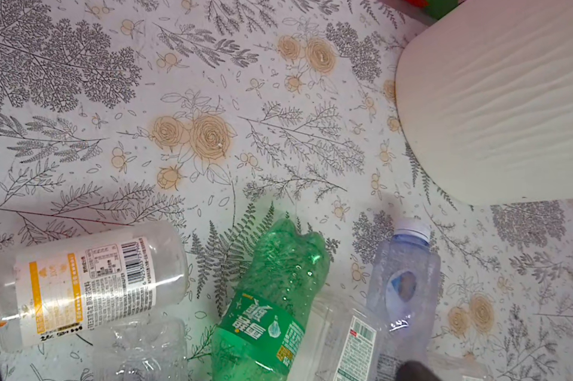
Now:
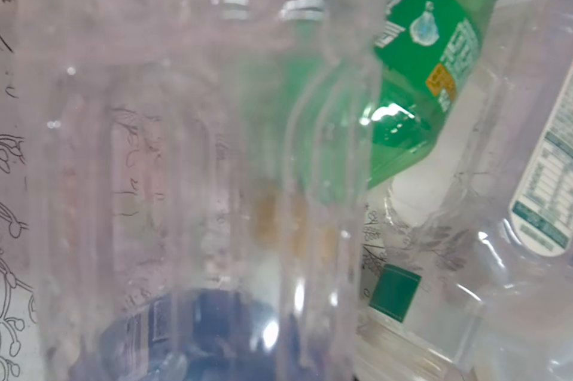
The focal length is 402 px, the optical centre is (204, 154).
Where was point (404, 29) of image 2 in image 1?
[265, 329]
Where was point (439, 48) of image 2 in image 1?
[281, 338]
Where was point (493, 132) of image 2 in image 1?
[315, 368]
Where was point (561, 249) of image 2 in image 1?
out of view
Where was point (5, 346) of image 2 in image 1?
out of view
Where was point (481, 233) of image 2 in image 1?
out of view
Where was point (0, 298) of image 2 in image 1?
out of view
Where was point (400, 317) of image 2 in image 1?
out of view
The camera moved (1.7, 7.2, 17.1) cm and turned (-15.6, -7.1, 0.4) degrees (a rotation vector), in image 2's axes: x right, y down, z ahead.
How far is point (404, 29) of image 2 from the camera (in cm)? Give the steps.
Match in image 1: (265, 329)
Lens distortion: small, but non-square pixels can throw off triangulation
Depth by eye ≈ 12.8 cm
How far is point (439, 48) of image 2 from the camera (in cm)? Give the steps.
Match in image 1: (281, 338)
Lens distortion: small, but non-square pixels can throw off triangulation
Depth by eye ≈ 12.8 cm
